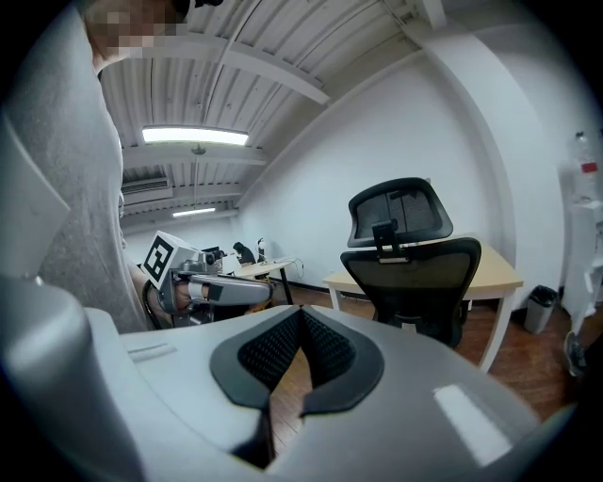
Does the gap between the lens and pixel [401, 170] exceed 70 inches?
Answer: nope
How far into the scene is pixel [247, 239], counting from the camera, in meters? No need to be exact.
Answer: The depth is 4.22 meters.
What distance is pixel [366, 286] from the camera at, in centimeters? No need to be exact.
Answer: It's 61 centimeters away.
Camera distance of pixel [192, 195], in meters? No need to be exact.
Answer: Close to 2.89 meters.
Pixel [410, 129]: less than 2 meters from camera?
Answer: yep
